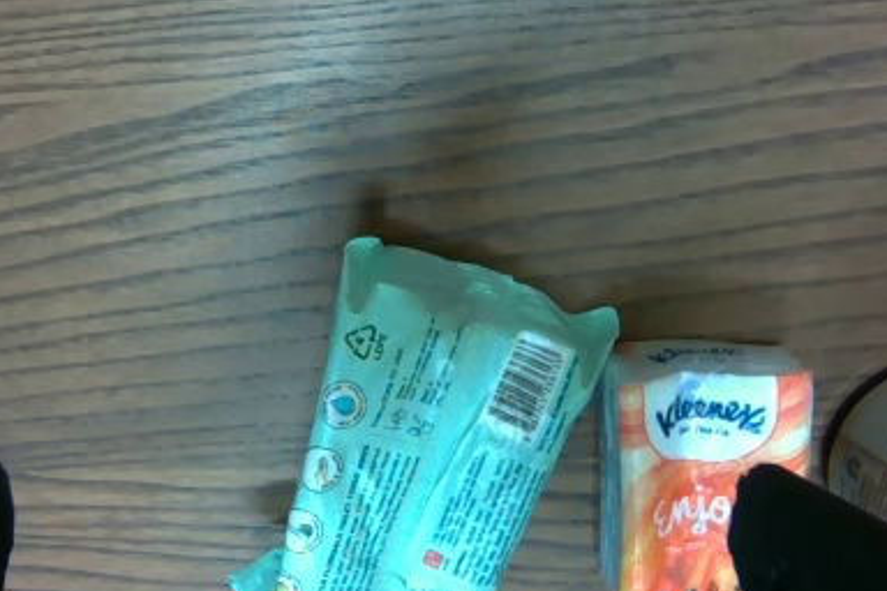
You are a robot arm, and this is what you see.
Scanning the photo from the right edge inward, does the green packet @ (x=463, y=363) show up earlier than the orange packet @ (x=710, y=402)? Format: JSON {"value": "no"}
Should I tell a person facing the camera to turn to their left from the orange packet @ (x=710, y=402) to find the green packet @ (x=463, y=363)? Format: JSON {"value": "no"}
